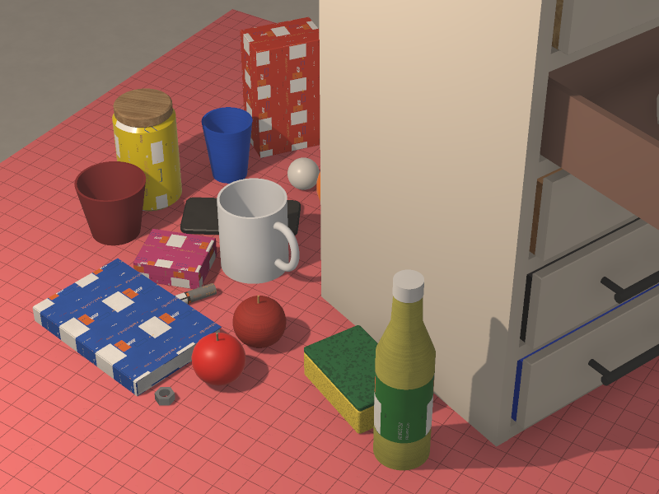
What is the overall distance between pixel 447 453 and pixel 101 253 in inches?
21.14

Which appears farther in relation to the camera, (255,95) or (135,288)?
(255,95)

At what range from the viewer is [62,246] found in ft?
5.69

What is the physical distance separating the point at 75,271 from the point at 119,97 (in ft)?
0.76

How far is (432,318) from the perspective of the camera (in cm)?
146.3

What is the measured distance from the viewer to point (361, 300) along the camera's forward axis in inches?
62.08

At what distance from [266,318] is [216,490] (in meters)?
0.22

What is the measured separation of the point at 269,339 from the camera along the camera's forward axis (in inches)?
61.16

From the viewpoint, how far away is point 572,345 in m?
1.42

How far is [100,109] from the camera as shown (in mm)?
1993

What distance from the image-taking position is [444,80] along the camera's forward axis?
1288 mm

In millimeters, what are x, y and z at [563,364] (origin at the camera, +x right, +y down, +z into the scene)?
(244, 122, 1432)

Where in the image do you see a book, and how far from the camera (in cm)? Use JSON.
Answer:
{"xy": [125, 325], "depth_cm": 157.9}

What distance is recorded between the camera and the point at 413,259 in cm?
145.1

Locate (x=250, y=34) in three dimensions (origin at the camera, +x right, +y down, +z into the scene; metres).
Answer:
(-0.106, -0.282, 1.828)

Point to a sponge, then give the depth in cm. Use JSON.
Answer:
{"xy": [345, 374], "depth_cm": 148.6}

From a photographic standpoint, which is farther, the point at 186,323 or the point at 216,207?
the point at 216,207

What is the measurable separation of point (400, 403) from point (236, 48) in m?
0.92

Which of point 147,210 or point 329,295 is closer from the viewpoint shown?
point 329,295
